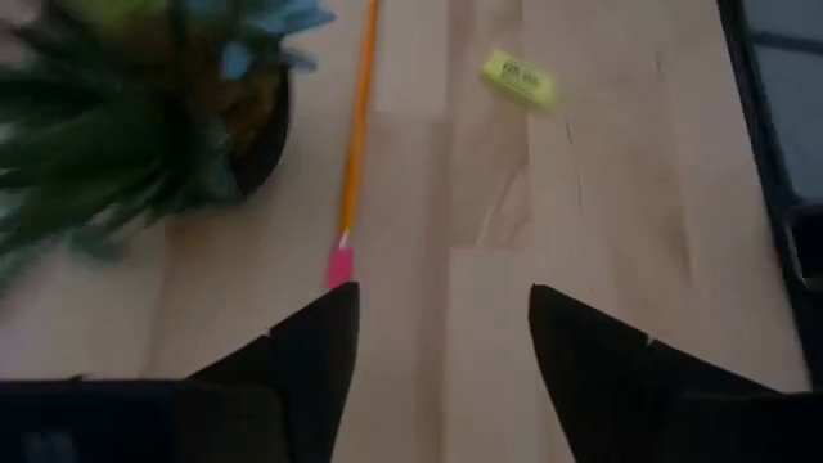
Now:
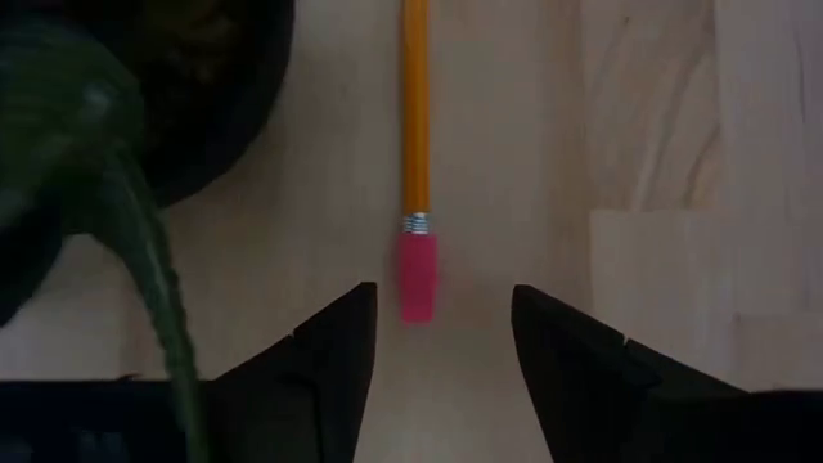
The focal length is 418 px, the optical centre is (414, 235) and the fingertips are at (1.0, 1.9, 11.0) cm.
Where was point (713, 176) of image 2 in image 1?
[526, 234]
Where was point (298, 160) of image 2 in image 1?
[283, 201]
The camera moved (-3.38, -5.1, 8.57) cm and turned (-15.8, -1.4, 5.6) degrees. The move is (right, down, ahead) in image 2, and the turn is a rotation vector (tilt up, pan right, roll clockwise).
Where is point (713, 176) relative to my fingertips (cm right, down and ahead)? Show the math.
Same point in image 1: (526, 234)
Lens distortion: small
Without the rotation = (526, 234) rotated by (15.8, 1.4, -5.6) degrees = (536, 103)
Shift in x = 536 - 713 = -177 px
Pixels from centre = 536 - 414 = 122 px
Depth = (focal length * move right - pixels from centre * move ahead) / shift = (418 * (-3.38) - 122 * 8.57) / (-177) = (-1412.84 - 1045.54) / (-177) = -2458.38 / (-177) = 13.9 cm
Right of the camera ≈ 10.1 cm
Down from the camera ≈ -2.0 cm
From the fingertips = (right, down, depth) - fingertips = (10.1, -2.0, 13.9) - (1.0, 1.9, 11.0) = (9.1, -3.9, 2.9) cm
Between the fingers? no
